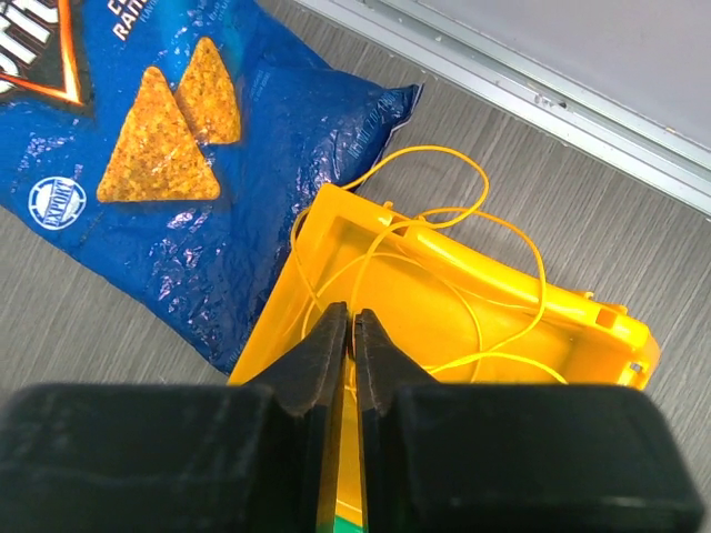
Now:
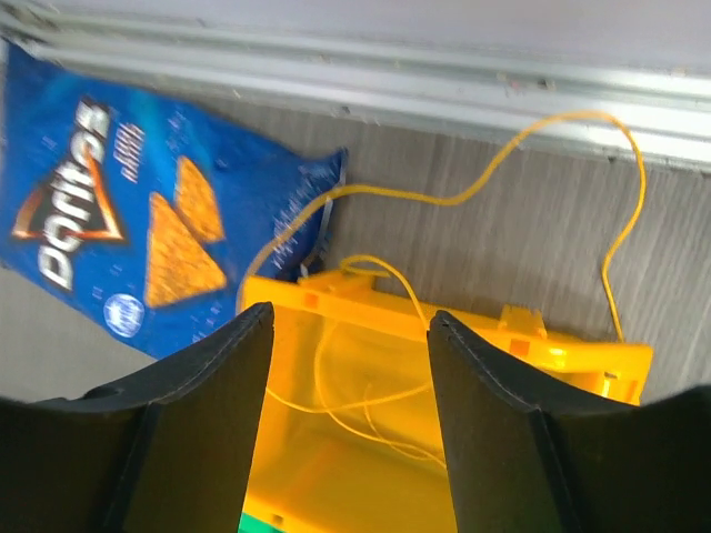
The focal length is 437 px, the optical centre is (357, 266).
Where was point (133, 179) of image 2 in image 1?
[124, 38]
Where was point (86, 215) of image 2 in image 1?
[30, 58]
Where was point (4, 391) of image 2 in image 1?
out of view
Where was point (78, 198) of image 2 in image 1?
[23, 32]
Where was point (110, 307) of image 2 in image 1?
[41, 189]
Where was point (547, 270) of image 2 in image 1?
[560, 262]
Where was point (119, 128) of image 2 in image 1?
out of view
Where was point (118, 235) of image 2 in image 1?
[76, 100]
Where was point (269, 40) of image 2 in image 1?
out of view
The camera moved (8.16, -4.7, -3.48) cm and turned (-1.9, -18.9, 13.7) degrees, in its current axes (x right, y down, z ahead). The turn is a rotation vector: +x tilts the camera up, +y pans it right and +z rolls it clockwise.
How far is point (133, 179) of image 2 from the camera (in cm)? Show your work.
In image 1: (124, 38)
Lens distortion: small
Corrected for the turn = (124, 38) rotated by (1.9, 18.9, -13.7) degrees = (241, 88)
Disparity in x = 241 - 133 = 108 px
Pixels from centre = 241 - 357 = -116 px
Depth = (focal length * move right - pixels from centre * move ahead) / disparity = (437 * 8.16 - (-116) * (-3.48)) / 108 = (3565.92 - 403.68) / 108 = 3162.24 / 108 = 29.3 cm
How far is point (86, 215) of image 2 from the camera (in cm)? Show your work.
In image 1: (30, 58)
Lens distortion: small
Corrected for the turn = (30, 58) rotated by (1.9, 18.9, -13.7) degrees = (180, 133)
Disparity in x = 180 - 86 = 94 px
Pixels from centre = 180 - 357 = -177 px
Depth = (focal length * move right - pixels from centre * move ahead) / disparity = (437 * 8.16 - (-177) * (-3.48)) / 94 = (3565.92 - 615.96) / 94 = 2949.96 / 94 = 31.4 cm
